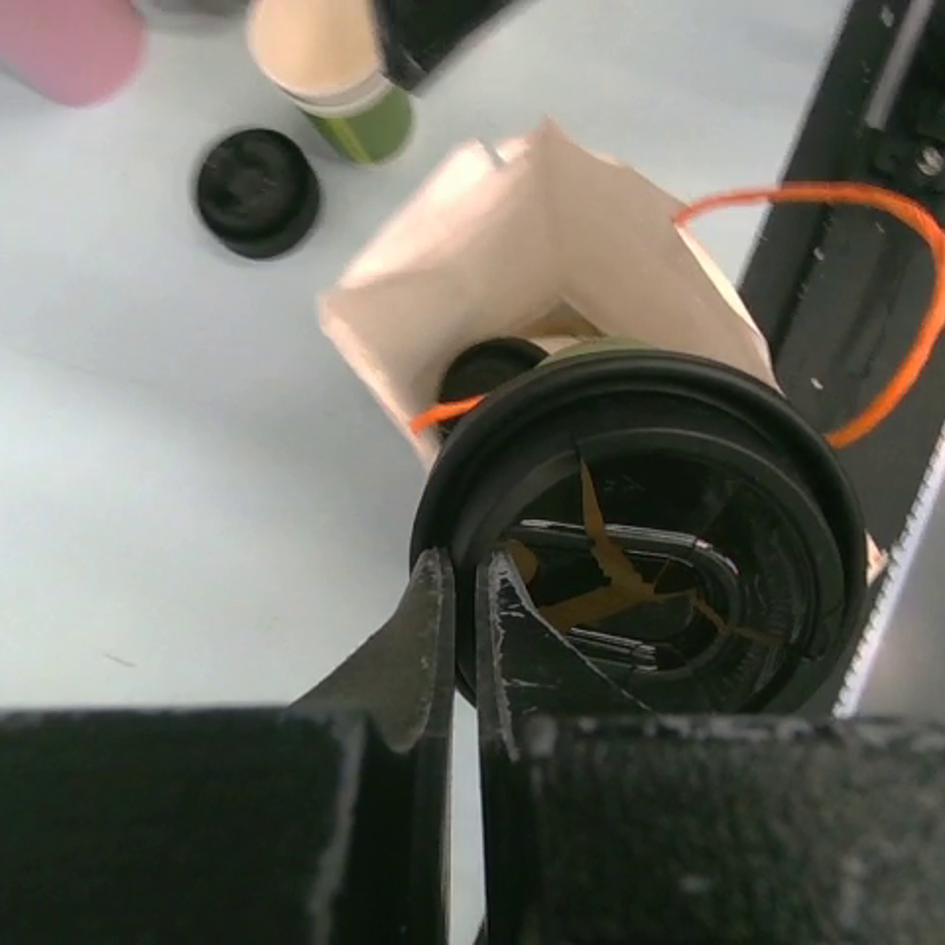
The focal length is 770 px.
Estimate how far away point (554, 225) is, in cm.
36.3
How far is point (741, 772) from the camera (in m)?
0.033
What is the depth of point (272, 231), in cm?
54.5
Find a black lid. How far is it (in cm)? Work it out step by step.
Position in the image: (254, 182)
Opposite edges: (223, 140), (290, 246)
Apparent size = sqrt((290 - 223)^2 + (246 - 140)^2) = 125 px
Physical size ≈ 8.9 cm
Depth = focal length * physical size / apparent size = 770 * 8.9 / 125 = 54.8 cm
